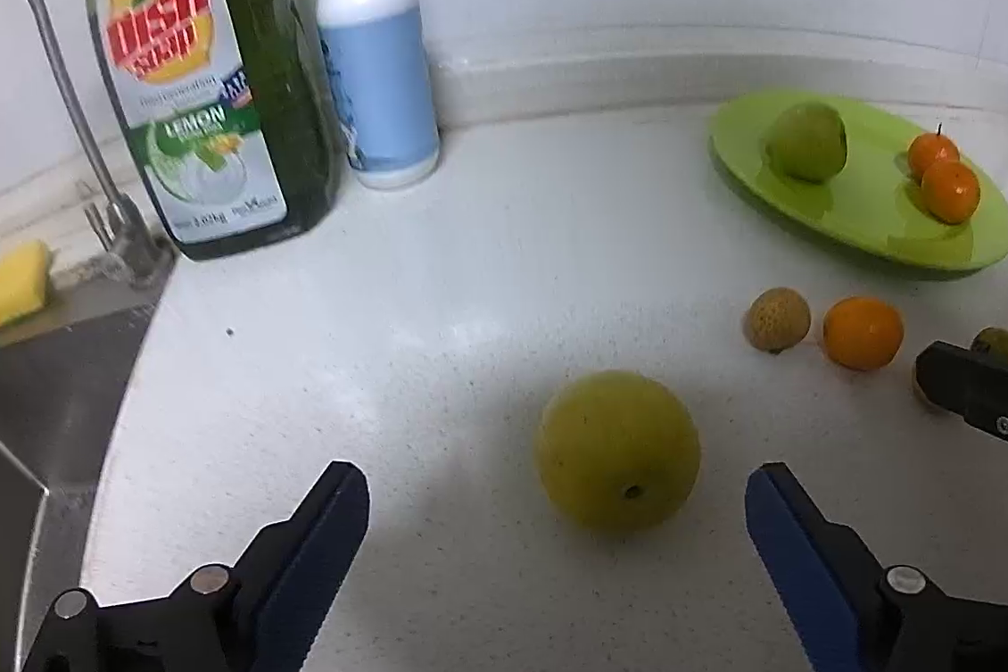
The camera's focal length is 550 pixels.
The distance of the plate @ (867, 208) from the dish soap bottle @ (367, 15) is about 12.3 inches.
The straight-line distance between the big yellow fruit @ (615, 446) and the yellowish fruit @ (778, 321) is 4.2 inches.
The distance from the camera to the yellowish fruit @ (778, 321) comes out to 8.4 inches.
